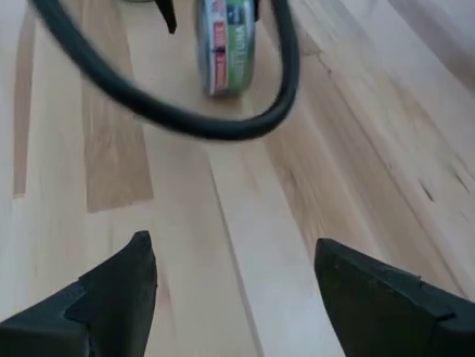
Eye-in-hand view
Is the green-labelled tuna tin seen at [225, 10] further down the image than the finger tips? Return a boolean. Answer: false
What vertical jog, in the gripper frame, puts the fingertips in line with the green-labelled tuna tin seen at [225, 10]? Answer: up: 8.6 cm
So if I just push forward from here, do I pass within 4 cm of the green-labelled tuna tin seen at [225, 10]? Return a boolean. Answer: false
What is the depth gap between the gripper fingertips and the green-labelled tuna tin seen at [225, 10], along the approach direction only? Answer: 15.6 cm
